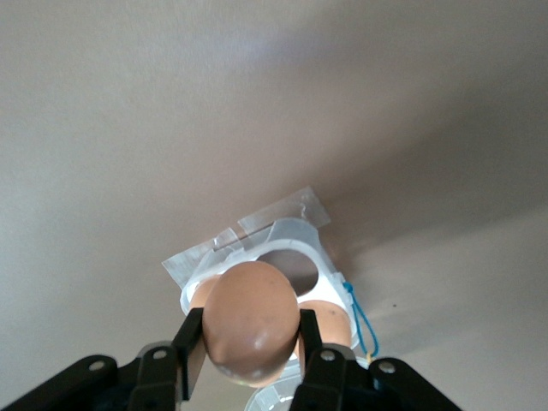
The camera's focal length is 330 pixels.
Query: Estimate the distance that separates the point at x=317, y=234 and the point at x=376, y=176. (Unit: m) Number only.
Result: 0.055
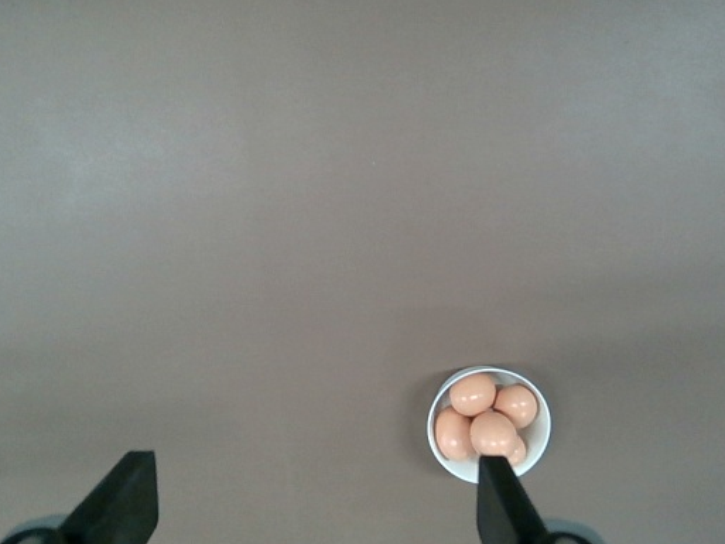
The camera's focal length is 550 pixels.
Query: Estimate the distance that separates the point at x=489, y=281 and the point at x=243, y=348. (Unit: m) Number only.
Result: 0.263
